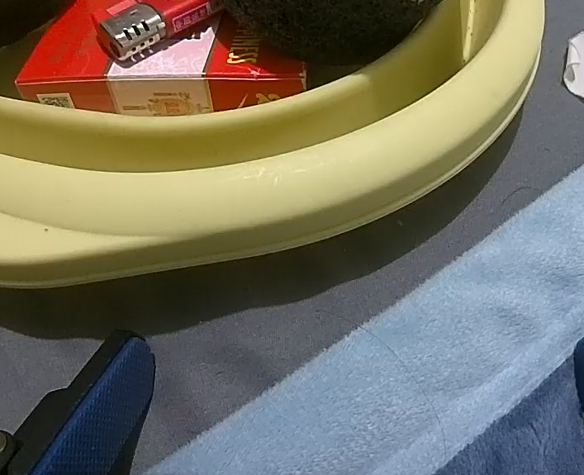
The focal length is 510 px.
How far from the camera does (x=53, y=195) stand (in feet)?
0.326

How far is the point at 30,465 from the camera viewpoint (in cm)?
6.6

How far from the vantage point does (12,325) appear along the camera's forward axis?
13.0 cm

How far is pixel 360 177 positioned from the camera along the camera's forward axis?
10.1 centimetres

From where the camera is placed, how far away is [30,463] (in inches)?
2.59

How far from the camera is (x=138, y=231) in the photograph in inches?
3.85

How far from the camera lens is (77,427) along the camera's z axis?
0.255ft

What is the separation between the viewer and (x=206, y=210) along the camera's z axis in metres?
0.098
